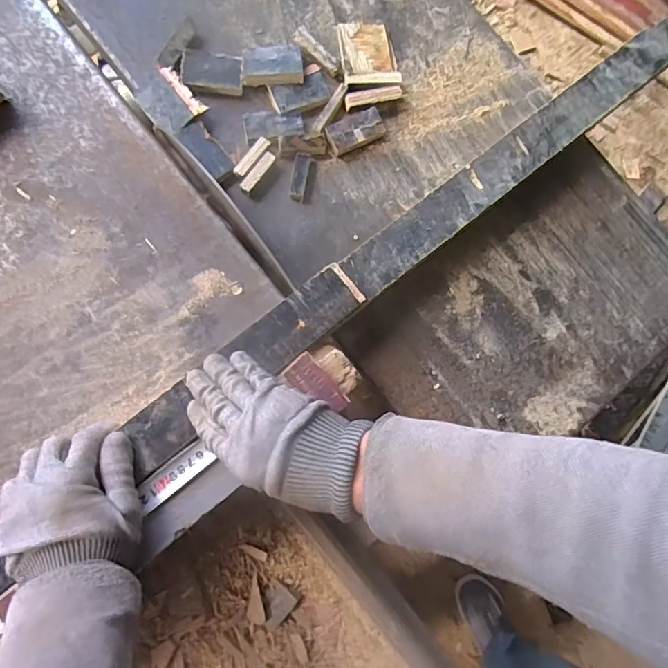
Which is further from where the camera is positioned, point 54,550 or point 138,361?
point 138,361

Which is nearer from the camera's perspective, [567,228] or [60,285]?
[60,285]

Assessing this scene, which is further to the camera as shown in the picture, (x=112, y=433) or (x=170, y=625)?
(x=170, y=625)

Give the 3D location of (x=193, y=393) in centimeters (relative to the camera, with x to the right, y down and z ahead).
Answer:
(-12.4, 5.2, 43.4)

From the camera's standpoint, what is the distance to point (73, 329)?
1.612 ft

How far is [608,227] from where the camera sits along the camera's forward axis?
57.0cm

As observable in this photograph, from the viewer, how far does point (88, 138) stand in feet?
1.666

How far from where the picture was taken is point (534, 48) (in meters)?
1.426

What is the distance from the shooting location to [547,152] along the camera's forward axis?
1.691 feet

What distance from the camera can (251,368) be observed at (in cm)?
43.0

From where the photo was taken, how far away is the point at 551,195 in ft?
1.867

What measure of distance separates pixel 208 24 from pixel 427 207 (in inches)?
12.42

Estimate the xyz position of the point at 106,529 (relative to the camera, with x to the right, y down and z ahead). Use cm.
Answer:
(-17.8, 15.3, 38.3)

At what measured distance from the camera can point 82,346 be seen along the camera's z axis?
491 millimetres

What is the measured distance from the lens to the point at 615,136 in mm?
1440

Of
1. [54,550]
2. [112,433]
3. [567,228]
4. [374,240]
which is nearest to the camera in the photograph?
[54,550]

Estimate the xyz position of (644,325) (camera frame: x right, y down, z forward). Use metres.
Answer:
(0.356, -0.010, 0.561)

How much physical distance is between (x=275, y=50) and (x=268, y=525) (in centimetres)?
51.4

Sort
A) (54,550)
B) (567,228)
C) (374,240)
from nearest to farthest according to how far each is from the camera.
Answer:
(54,550)
(374,240)
(567,228)

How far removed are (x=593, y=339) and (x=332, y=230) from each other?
0.317 m

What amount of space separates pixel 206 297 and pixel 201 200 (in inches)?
4.09

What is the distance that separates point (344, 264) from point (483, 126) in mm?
251

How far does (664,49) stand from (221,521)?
0.713 meters
